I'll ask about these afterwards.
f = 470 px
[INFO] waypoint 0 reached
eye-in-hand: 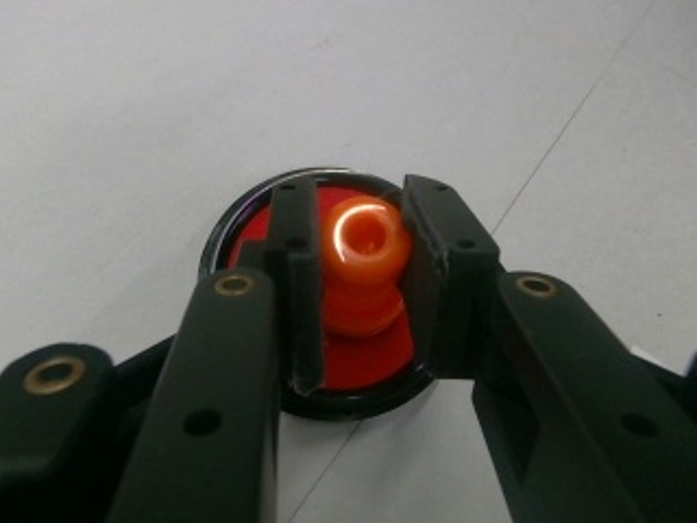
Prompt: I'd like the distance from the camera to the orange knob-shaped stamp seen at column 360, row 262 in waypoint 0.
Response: approximately 9.9cm

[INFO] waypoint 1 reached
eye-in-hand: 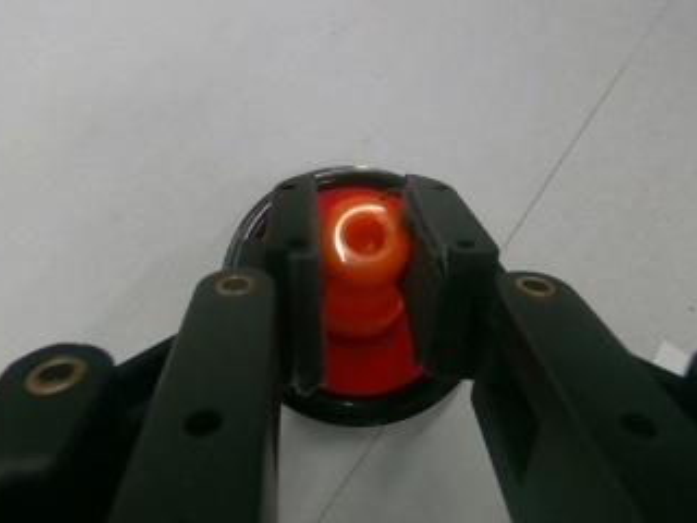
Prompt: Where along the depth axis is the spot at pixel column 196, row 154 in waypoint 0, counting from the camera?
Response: approximately 14.4cm

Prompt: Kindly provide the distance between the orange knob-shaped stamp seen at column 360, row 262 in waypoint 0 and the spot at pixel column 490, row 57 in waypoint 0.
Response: approximately 12.0cm

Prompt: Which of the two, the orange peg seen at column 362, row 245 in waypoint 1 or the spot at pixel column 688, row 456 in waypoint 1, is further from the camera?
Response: the orange peg seen at column 362, row 245 in waypoint 1

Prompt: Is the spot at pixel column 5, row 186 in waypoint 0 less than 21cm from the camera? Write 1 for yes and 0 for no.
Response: 1

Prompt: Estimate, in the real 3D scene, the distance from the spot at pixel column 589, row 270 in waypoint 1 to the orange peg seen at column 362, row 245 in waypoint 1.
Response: approximately 7.8cm

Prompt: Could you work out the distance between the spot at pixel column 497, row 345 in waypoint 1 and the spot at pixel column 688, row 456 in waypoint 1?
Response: approximately 3.0cm

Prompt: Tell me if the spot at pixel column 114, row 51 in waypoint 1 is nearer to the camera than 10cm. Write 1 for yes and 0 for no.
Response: 0

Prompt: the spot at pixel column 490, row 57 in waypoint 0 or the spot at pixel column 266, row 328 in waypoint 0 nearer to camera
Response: the spot at pixel column 266, row 328 in waypoint 0

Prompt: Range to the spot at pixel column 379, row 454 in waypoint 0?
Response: approximately 11.8cm

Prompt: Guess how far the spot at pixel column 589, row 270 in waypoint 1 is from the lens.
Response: approximately 14.2cm

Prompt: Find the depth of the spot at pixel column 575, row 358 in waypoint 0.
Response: approximately 6.2cm

